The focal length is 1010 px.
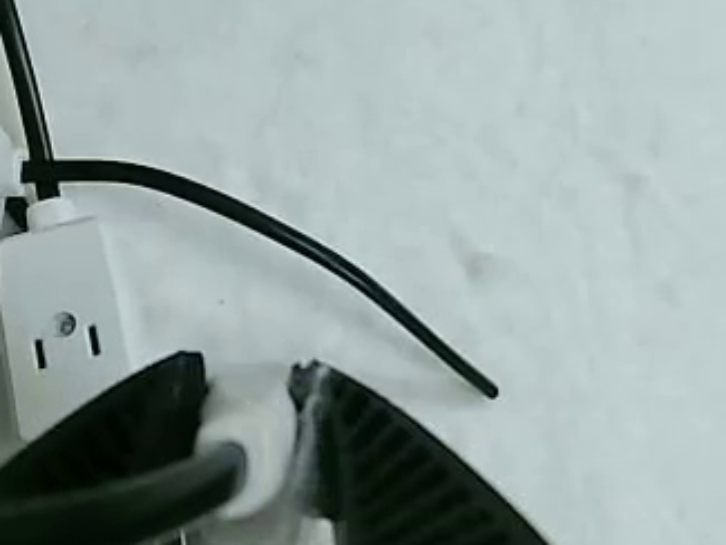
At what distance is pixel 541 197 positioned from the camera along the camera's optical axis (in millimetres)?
257

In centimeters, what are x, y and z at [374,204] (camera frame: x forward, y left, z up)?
(25.3, -0.3, 1.7)

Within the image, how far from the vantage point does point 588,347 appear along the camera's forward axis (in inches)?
9.63

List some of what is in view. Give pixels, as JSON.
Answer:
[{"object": "white two-prong plug", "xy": [249, 483]}]

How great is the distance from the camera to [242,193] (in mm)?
252

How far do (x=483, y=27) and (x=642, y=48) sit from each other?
0.136 ft

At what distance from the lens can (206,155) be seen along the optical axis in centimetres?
25.5

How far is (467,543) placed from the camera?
10.4cm

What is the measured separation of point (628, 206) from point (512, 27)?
0.06 m

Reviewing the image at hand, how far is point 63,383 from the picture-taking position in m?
0.21

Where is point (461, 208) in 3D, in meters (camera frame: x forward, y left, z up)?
(0.255, -0.024, 0.016)

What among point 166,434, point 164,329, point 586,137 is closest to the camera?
point 166,434

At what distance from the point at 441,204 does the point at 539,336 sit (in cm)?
4.0

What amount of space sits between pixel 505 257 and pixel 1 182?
0.12 meters

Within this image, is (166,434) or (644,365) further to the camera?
(644,365)

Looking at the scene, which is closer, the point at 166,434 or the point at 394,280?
the point at 166,434

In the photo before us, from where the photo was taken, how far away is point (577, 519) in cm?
23.1

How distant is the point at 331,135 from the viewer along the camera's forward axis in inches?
10.21
